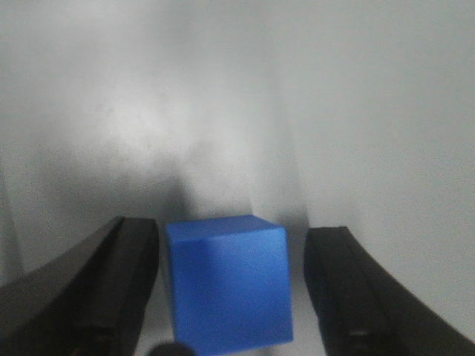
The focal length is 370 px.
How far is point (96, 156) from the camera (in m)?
0.14
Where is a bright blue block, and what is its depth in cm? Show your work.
Pixel: (230, 261)
Edge pixels: (172, 289), (289, 281)
Apparent size = √((289 − 172)² + (289 − 281)²) = 117 px
True size ≈ 3.6 cm
Distance from the camera = focal length × true size ÷ apparent size = 370 × 3.6 ÷ 117 = 11.4 cm
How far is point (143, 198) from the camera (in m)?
0.15
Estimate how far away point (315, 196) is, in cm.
16.3
